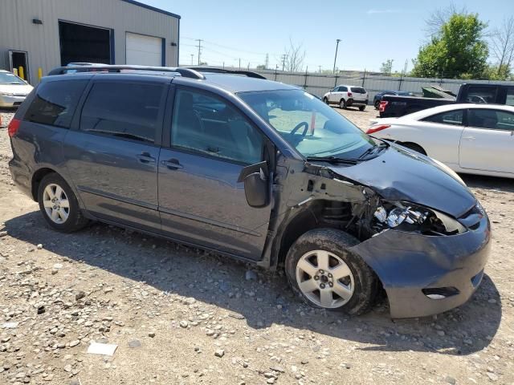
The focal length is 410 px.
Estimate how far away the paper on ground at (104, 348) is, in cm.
270.5
